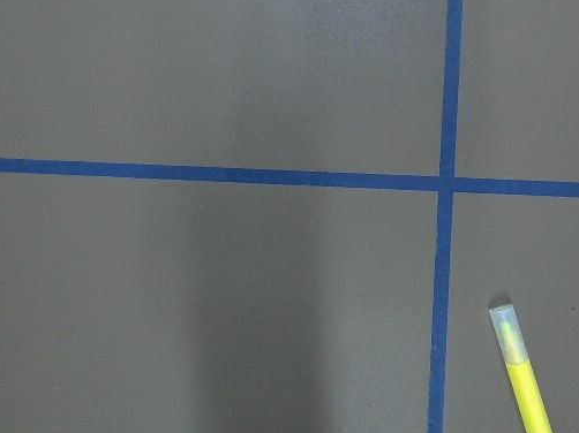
Let me know the depth of the spot at <482, 350>. Use centimetres. Use a full sentence. -> The z-distance from the camera to the spot at <482, 350> is 35.4 centimeters.
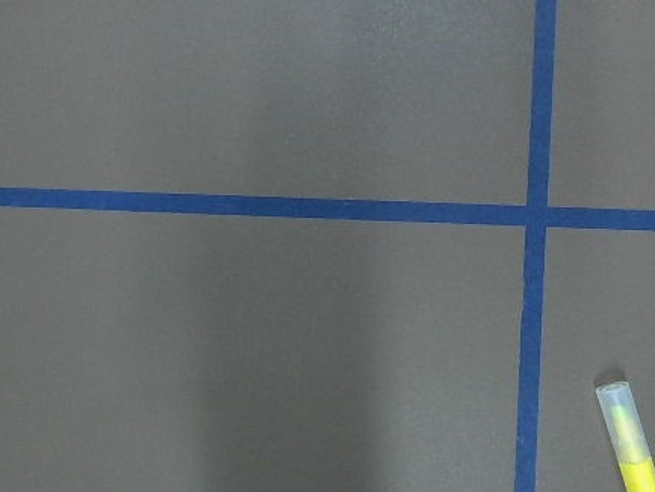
Let me know the depth of the spot at <521, 473>. Use centimetres. Use a full sentence. -> The z-distance from the camera to the spot at <521, 473> is 34.1 centimeters.
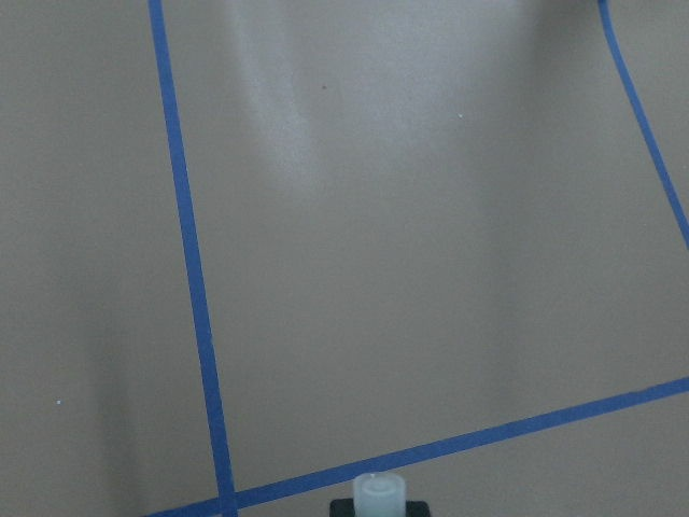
Let me know the depth of the spot at <447, 95>. Use centimetres. Use a full sentence. -> The z-distance from the camera to the spot at <447, 95> is 41.9 centimeters.
